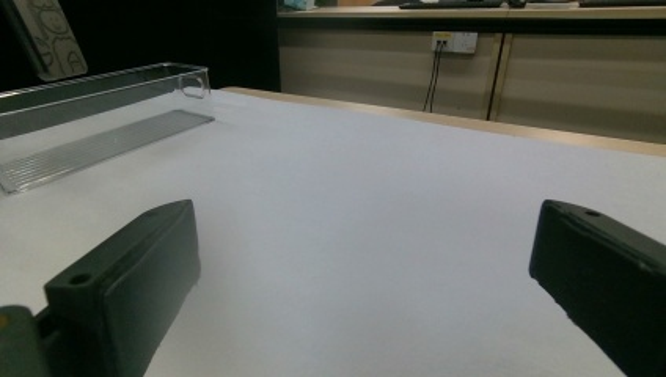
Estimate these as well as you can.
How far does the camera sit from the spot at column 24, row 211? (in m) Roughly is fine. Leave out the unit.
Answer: 0.30
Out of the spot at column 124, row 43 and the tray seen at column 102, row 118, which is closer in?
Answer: tray seen at column 102, row 118
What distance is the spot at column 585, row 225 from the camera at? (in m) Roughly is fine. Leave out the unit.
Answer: 0.08
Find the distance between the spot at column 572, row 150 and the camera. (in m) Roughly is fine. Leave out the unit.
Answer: 0.37
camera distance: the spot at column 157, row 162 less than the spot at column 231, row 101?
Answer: Yes.
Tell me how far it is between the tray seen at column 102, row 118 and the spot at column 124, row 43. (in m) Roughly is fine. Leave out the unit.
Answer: 0.81
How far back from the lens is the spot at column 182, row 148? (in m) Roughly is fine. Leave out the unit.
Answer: 0.41
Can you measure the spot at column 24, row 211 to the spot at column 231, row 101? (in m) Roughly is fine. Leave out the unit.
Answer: 0.34
